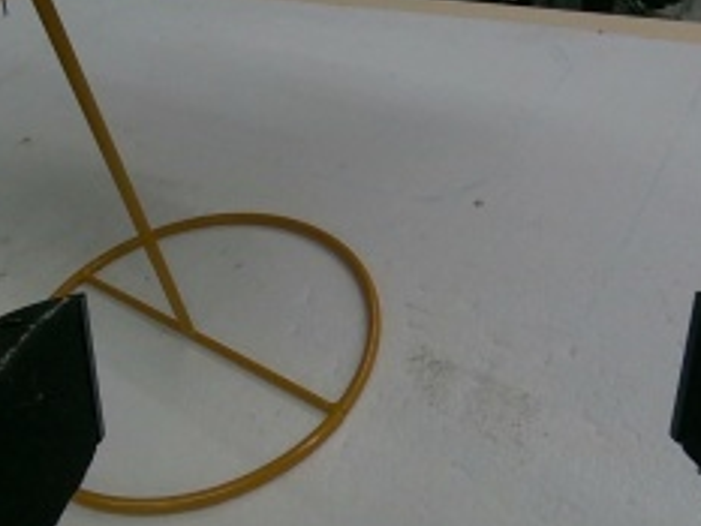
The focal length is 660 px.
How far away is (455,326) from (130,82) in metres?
0.332

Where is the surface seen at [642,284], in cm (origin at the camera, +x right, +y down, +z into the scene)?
(11.5, 0.9, 26.3)

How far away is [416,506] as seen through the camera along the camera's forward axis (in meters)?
0.205

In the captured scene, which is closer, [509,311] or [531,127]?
[509,311]

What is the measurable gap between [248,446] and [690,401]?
0.544 feet

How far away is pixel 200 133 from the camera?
0.402m

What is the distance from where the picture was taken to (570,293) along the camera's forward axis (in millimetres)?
264

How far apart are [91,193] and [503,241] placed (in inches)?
9.03

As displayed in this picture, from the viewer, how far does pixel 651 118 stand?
34.9 cm

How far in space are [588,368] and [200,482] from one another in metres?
0.142

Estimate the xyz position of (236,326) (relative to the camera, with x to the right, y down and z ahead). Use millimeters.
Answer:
(-48, 27, 274)

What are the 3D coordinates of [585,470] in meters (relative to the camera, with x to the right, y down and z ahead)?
(0.074, 0.066, 0.207)

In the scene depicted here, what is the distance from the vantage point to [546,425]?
0.221 meters

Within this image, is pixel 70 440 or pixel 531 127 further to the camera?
pixel 531 127

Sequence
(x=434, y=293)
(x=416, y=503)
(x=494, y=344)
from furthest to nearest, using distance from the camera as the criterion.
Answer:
(x=434, y=293) > (x=494, y=344) > (x=416, y=503)

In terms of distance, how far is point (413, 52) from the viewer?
17.55 inches

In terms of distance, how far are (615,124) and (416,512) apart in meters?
0.239

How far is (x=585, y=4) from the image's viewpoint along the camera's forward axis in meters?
1.648

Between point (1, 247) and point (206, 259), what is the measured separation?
0.397ft

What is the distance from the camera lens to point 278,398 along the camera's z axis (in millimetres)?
243

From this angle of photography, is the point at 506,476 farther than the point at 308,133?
No

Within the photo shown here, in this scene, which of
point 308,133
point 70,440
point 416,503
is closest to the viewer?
point 70,440

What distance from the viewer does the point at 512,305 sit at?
26.4 cm
